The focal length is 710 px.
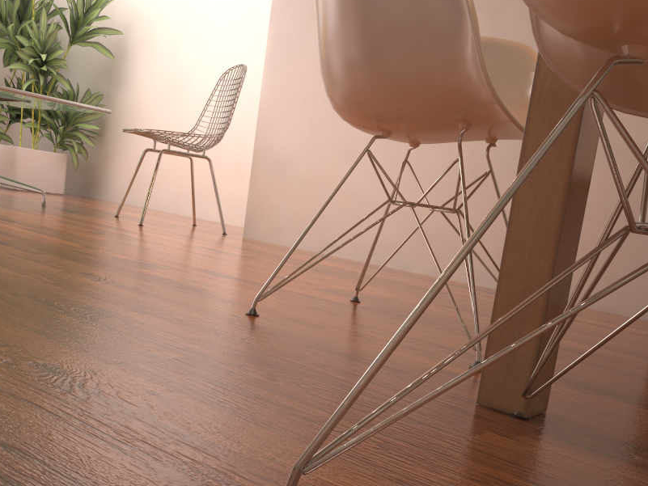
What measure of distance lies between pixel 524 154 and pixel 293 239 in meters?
2.59

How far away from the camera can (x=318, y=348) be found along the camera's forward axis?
1.22 meters

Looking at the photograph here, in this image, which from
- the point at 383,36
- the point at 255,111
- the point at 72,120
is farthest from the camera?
the point at 72,120

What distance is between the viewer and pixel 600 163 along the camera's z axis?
2601mm

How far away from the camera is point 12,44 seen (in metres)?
5.69

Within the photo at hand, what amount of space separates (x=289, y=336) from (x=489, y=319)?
0.81 metres

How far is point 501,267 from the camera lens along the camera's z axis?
977mm

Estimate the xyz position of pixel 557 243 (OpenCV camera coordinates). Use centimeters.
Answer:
(31, 0, 93)

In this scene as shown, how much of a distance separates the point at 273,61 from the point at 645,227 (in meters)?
3.20

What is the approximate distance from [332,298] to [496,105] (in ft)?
2.60

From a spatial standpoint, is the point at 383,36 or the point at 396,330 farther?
the point at 396,330

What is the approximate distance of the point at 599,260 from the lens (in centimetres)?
258

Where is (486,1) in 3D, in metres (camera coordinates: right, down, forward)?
(0.65, -0.96, 2.93)

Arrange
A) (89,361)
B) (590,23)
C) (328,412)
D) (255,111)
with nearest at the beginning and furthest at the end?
1. (590,23)
2. (328,412)
3. (89,361)
4. (255,111)

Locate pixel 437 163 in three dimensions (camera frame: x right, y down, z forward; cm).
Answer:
(48, -33, 303)

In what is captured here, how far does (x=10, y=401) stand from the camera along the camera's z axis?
0.74 metres

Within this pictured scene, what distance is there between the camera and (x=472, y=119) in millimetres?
1365

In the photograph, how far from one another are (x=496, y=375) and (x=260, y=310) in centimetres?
67

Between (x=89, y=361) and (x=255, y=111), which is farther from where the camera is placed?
(x=255, y=111)

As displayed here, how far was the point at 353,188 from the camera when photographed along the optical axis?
3.30 m

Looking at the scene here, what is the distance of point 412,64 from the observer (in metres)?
1.31

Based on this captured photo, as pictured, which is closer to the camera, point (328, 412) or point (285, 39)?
point (328, 412)

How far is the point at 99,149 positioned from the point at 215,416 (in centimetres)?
537
